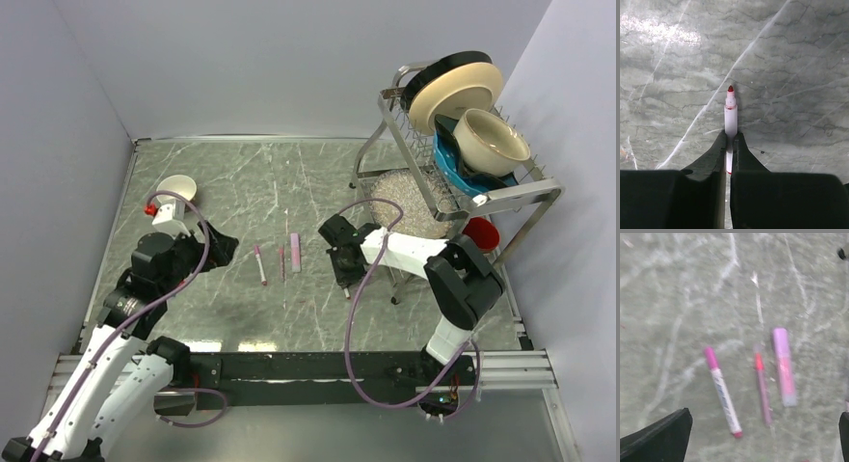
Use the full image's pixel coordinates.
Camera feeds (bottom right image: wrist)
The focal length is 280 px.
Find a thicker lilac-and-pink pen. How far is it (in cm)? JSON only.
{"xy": [784, 367], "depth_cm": 40.9}
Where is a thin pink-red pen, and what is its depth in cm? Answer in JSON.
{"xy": [762, 389], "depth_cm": 39.1}
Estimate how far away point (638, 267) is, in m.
0.346
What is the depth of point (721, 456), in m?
0.350
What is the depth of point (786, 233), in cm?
49.3
